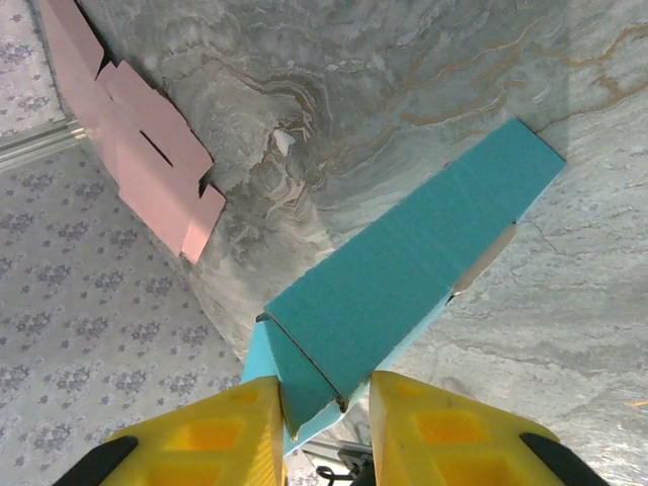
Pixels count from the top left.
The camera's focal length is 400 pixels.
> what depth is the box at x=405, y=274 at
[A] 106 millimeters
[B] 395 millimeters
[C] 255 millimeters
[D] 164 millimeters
[A] 106 millimeters
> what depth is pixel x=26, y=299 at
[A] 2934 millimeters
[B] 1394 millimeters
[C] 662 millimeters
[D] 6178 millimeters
[C] 662 millimeters
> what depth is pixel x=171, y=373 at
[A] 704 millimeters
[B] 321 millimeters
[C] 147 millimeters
[A] 704 millimeters
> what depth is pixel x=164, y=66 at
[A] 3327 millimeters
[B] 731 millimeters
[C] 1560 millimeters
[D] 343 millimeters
[D] 343 millimeters
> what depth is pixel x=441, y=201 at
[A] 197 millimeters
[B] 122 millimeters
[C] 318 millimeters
[B] 122 millimeters
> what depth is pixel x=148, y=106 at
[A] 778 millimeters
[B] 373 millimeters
[B] 373 millimeters
